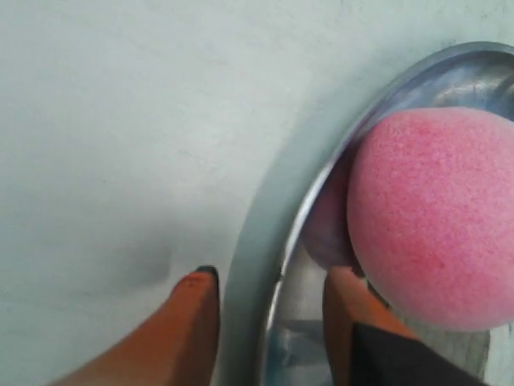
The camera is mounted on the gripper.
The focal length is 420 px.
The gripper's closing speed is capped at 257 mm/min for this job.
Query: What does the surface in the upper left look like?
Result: A plain, pale grey surface
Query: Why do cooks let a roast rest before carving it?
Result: Resting helps the meat hold on to its juices when it is cut.
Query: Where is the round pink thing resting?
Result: In a shiny metal dish
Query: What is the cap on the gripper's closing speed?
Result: 257 mm/min
Query: For a straight-on approach to the pink ball near (450, 213), what lateral and vertical repositioning does the gripper need first? Report lengths in metres. Leave out the unit. Positive means left and up.
Result: -0.052, +0.019
Query: wrist view, fingers at the steel plate near (293, 358), up or down?
Result: down
Query: Work out how far the pink ball near (450, 213) is from the camera's viewpoint. Report lengths in metres. Leave out the unit.
Result: 0.126
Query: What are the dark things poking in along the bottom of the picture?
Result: They are the dark fingers of the gripper.
